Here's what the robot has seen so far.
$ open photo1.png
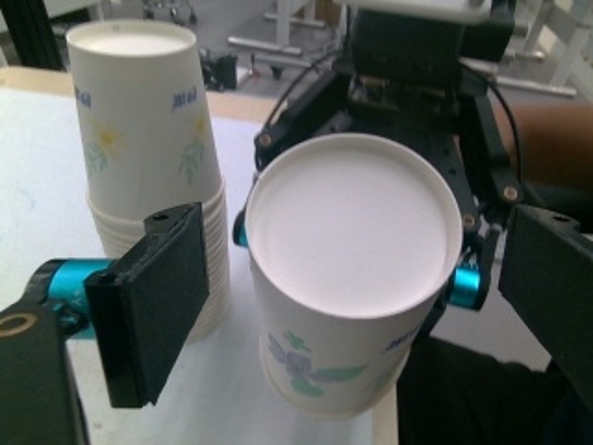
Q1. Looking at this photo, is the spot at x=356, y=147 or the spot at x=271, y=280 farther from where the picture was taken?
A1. the spot at x=356, y=147

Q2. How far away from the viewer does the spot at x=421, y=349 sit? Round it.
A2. about 0.38 m

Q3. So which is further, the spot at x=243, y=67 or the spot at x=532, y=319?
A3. the spot at x=243, y=67

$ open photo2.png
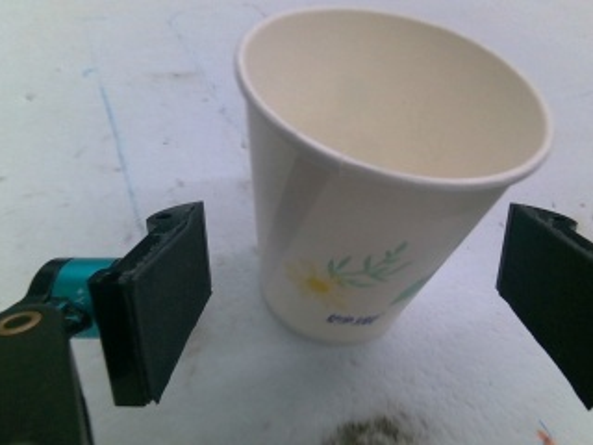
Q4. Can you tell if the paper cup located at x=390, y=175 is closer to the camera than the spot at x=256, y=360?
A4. yes

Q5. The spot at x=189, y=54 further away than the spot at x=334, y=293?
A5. yes

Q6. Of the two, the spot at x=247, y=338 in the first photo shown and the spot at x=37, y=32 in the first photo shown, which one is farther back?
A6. the spot at x=37, y=32 in the first photo shown

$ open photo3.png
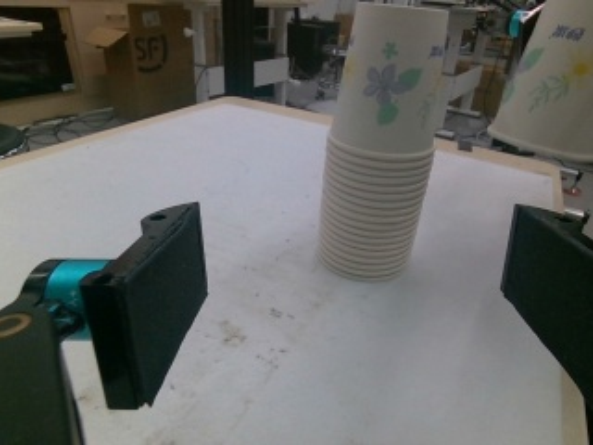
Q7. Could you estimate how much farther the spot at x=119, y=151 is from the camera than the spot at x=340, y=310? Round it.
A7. about 0.21 m

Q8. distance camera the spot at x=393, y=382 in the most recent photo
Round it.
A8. about 0.21 m

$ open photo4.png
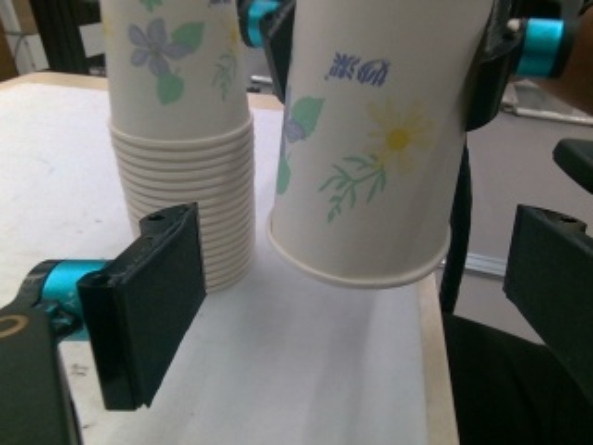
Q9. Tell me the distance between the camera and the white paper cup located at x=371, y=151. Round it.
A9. about 0.11 m

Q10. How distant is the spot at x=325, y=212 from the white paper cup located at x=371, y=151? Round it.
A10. about 0.02 m

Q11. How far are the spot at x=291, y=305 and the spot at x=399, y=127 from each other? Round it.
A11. about 0.15 m

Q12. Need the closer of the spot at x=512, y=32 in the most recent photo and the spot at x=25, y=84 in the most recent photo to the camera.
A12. the spot at x=512, y=32 in the most recent photo

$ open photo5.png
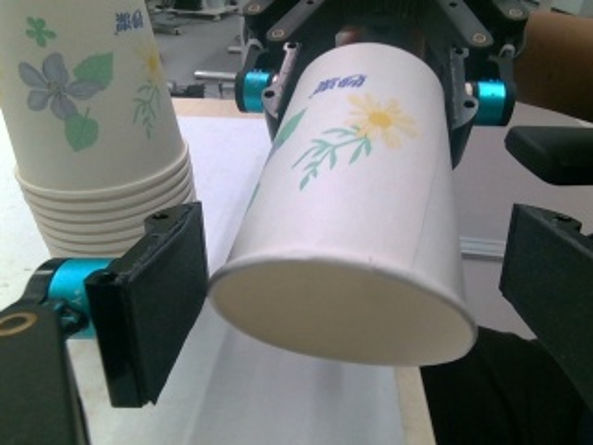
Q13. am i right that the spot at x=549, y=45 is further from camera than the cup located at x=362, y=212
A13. yes

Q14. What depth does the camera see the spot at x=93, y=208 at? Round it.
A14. about 0.17 m

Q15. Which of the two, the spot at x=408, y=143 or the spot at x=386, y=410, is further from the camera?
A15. the spot at x=386, y=410

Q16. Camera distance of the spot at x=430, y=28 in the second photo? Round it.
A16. about 0.11 m

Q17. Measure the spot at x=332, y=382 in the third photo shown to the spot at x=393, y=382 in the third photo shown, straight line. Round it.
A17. about 0.03 m

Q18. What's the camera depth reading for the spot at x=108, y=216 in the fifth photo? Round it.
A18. about 0.17 m

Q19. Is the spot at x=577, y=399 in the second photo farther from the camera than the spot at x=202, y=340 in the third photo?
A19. no

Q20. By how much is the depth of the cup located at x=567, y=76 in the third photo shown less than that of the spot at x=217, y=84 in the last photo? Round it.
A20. 2.27 m

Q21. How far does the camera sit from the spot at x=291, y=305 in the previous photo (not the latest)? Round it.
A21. about 0.23 m

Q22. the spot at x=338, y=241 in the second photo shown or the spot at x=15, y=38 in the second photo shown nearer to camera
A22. the spot at x=338, y=241 in the second photo shown

